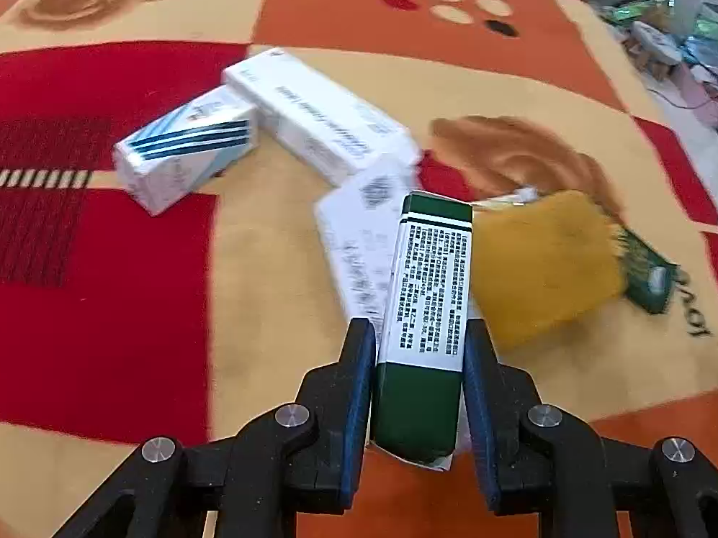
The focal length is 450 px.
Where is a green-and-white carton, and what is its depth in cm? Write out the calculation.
Position in the image: (425, 303)
Edges: (382, 327), (464, 334)
Size in the image = sqrt((464 - 382)^2 + (334 - 327)^2) = 82 px
True size ≈ 2.2 cm
Distance = focal length * true size / size in the image = 450 * 2.2 / 82 = 12.1 cm
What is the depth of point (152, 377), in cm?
15.0
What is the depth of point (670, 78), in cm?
176.5
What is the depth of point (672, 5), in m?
1.689
